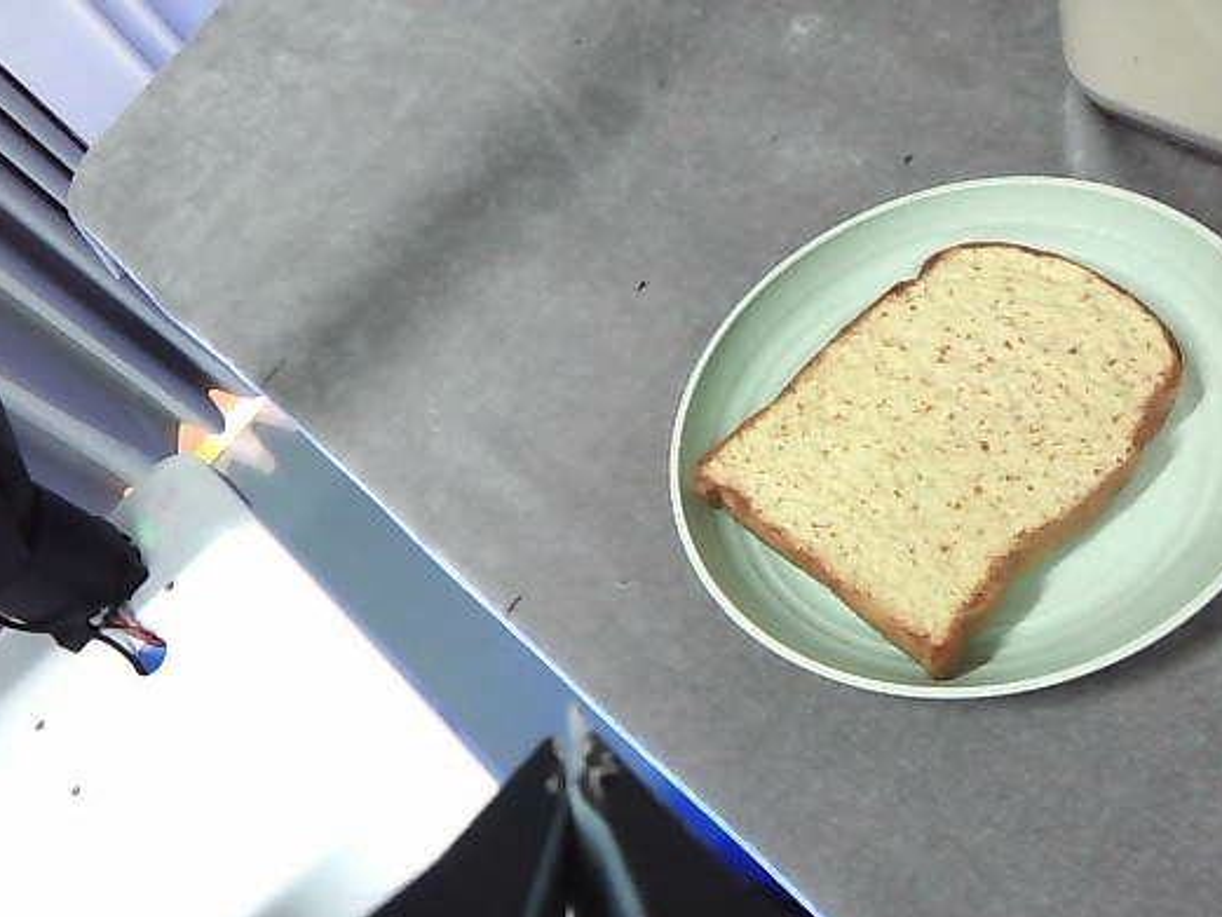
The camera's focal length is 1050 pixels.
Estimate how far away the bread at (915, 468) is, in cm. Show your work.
Actual size ≈ 14.2 cm
Opposite edges: (817, 577), (1095, 272)
Size in the image = sqrt((1095 - 817)^2 + (577 - 272)^2) = 413 px
Depth = focal length * actual size / size in the image = 1050 * 14.2 / 413 = 36.1 cm
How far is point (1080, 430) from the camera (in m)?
0.34
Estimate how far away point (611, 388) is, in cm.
45.6
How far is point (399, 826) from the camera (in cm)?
40.9
